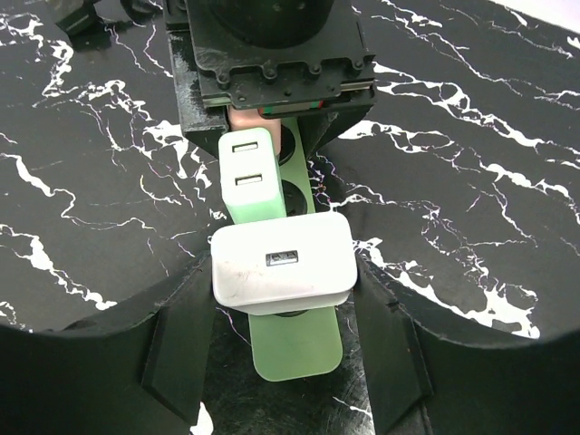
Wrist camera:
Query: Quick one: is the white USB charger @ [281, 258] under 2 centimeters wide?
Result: no
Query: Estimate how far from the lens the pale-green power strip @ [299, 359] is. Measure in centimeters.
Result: 17.6 centimeters
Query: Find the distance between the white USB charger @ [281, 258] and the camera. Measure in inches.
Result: 5.2 inches
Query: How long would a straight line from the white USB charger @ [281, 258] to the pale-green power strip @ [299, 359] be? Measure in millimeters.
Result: 72 millimeters
